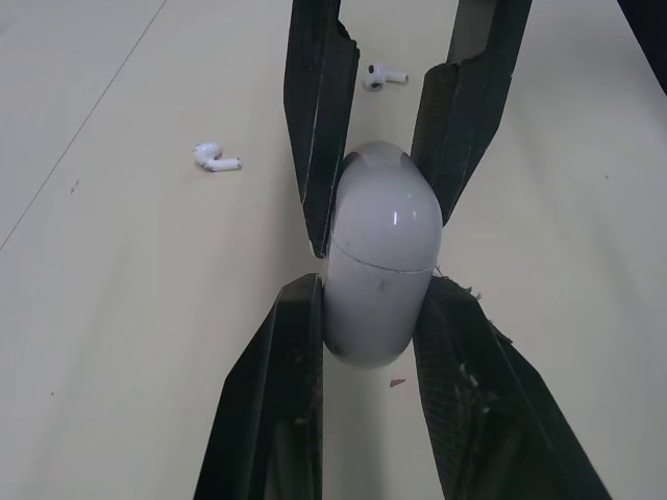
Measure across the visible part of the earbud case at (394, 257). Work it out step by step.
Physical span ≈ 2.0 cm
Endpoints: (330, 248), (435, 264)
Span in pixels = √((435 - 330)² + (264 - 248)²) = 106 px
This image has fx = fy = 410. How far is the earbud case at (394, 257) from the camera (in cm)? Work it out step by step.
Depth = focal length · physical span / span in pixels = 410 · 2.0 / 106 = 7.7 cm
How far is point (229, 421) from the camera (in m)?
0.061
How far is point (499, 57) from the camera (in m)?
0.080
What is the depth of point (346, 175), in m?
0.084
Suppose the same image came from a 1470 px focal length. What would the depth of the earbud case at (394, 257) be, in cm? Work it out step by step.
Depth = focal length · physical span / span in pixels = 1470 · 2.0 / 106 = 27.7 cm
